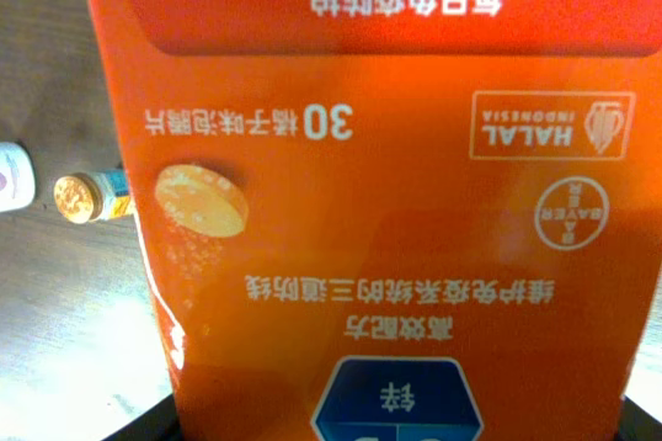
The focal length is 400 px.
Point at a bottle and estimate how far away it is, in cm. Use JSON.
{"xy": [10, 171], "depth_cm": 37.2}
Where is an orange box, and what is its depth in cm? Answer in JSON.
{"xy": [407, 173], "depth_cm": 4.6}
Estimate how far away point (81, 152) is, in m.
0.373
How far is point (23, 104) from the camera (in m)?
0.379
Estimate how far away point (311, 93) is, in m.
0.044
